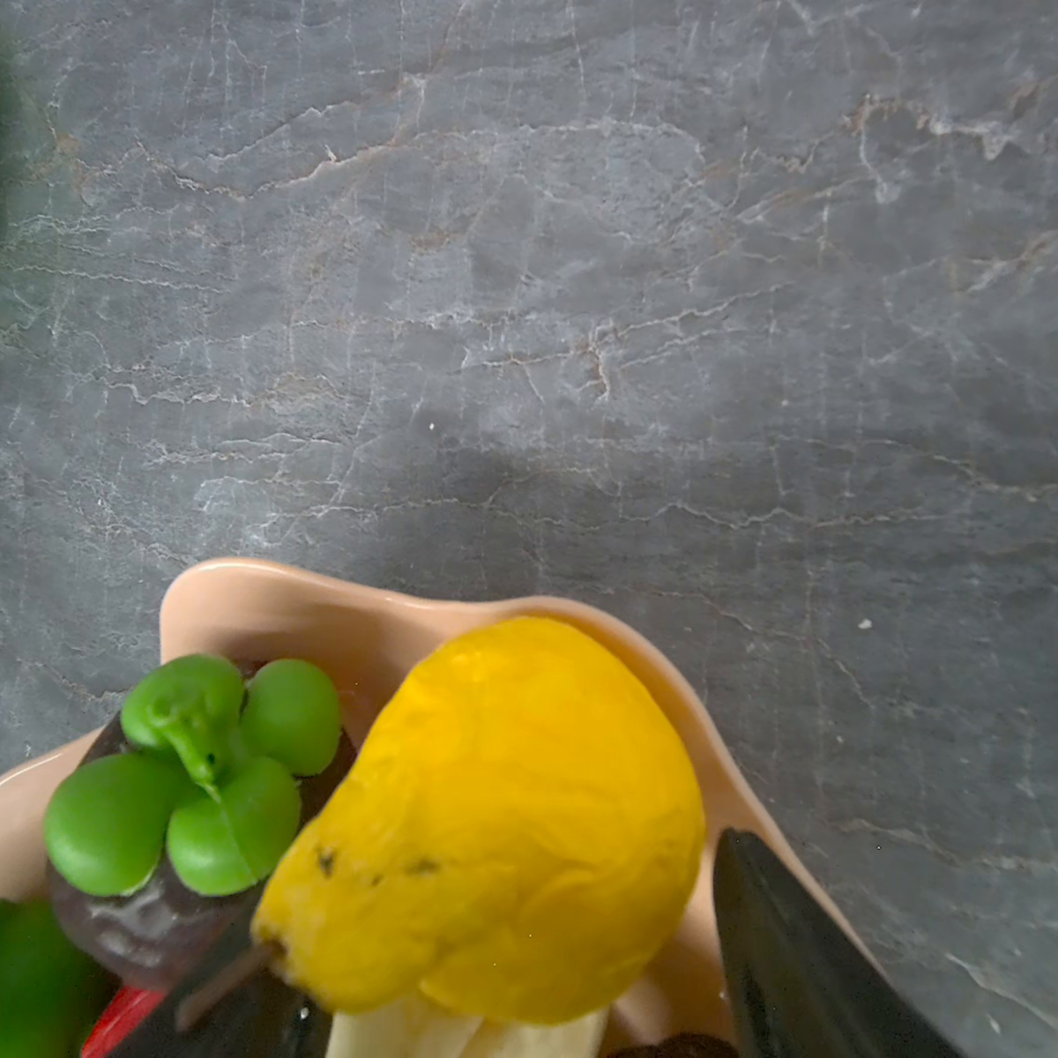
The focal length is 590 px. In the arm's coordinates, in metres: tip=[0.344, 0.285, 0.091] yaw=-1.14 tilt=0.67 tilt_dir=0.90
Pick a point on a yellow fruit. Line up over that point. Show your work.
Yellow fruit: pixel (489, 872)
Spot straight below the gripper: (519, 863)
Offset right in the image ≈ 0.006 m, ignoring height (the point only appears left of the landing spot because of the viewpoint)
Offset up in the image ≈ 0.010 m
Image right, in the arm's axes = (cos(yaw), sin(yaw)) = (cos(-1.14), sin(-1.14)) = (0.418, -0.909)
Image up, in the arm's axes = (-sin(yaw), cos(yaw)) = (0.909, 0.418)
Move = offset right · image right + offset up · image up = 0.006 · (0.418, -0.909) + 0.010 · (0.909, 0.418) = (0.012, -0.001) m
New position = tip + move = (0.344, 0.285) + (0.012, -0.001) = (0.356, 0.284) m
Distance to move = √(0.012² + (-0.001)²) = 0.012 m
Lined up already (within 0.02 m)? 0.012 < 0.02, so yes
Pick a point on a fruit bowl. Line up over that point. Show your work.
Fruit bowl: pixel (242, 607)
Spot straight below the gripper: (519, 863)
Offset right in the image ≈ -0.074 m
Offset up in the image ≈ 0.038 m
Image right, in the arm's axes = (cos(yaw), sin(yaw)) = (cos(-1.14), sin(-1.14)) = (0.418, -0.909)
Image up, in the arm's axes = (-sin(yaw), cos(yaw)) = (0.909, 0.418)
Move = offset right · image right + offset up · image up = -0.074 · (0.418, -0.909) + 0.038 · (0.909, 0.418) = (0.004, 0.083) m
New position = tip + move = (0.344, 0.285) + (0.004, 0.083) = (0.348, 0.368) m
Distance to move = √(0.004² + 0.083²) = 0.083 m
Lined up already (within 0.02 m)? 0.083 ≥ 0.02, so no
